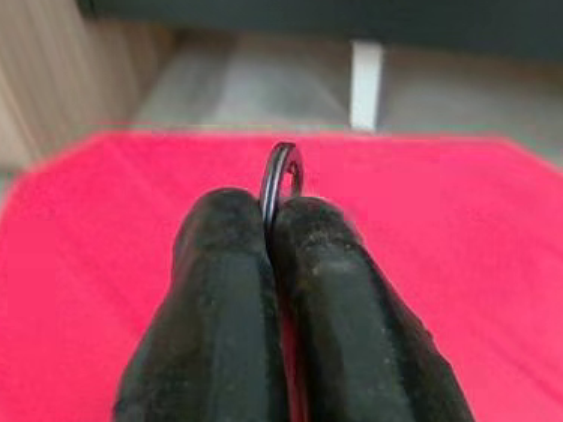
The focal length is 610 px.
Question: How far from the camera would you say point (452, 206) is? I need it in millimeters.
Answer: roughly 241 millimeters

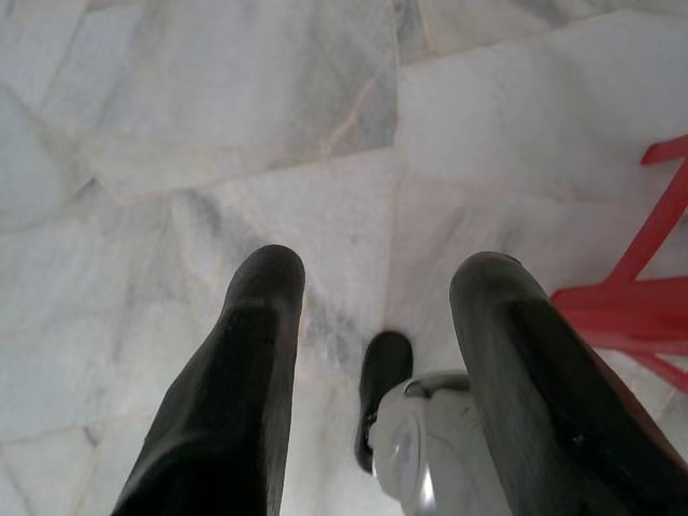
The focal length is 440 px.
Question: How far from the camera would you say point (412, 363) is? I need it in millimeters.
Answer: roughly 636 millimeters

